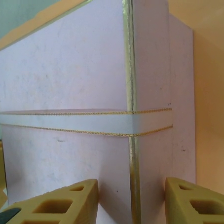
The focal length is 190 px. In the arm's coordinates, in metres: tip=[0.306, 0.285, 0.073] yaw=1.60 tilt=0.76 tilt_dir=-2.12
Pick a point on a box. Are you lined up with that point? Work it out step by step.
Box: pixel (62, 74)
Where the gripper would land if lowered vertically: (132, 187)
Error right in the picture ≈ -0.035 m
Error up in the picture ≈ 0.055 m
Picture right, in the arm's axes = (cos(yaw), sin(yaw)) = (cos(1.60), sin(1.60)) = (-0.029, 1.000)
Picture up, in the arm's axes = (-sin(yaw), cos(yaw)) = (-1.000, -0.029)
Move = error right × picture right + error up × picture up = -0.035 × (-0.029, 1.000) + 0.055 × (-1.000, -0.029) = (-0.054, -0.037) m
Goal = tip + move = (0.306, 0.285) + (-0.054, -0.037) = (0.252, 0.248) m
Length of the move = √((-0.054)² + (-0.037)²) = 0.065 m
Lined up (within 0.02 m)? 0.065 ≥ 0.02, so no
